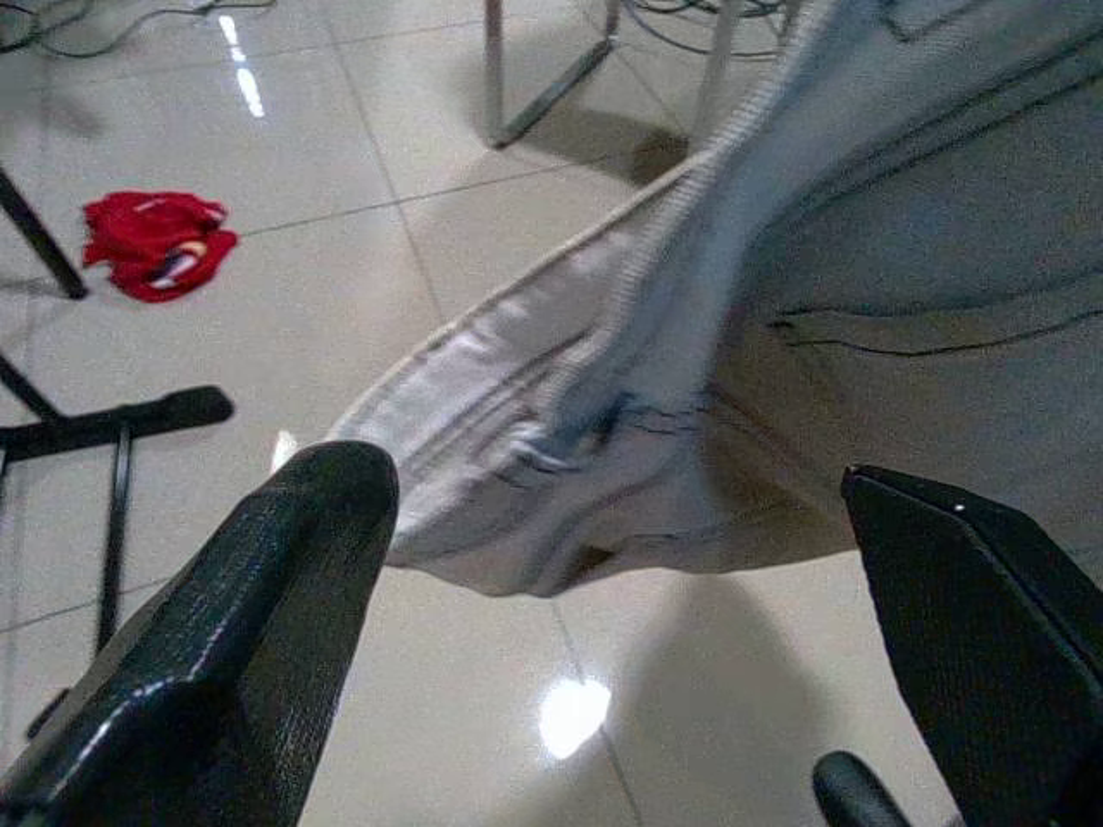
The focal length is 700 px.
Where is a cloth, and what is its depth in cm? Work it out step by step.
Location: (162, 242)
Edges: (87, 245), (228, 250)
Apparent size = √((228 − 87)² + (250 − 245)²) = 141 px
True size ≈ 20.6 cm
Depth = focal length × true size ÷ apparent size = 700 × 20.6 ÷ 141 = 102.3 cm
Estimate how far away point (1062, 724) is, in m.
0.063
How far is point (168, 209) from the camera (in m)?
1.064
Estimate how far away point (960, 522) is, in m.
0.077
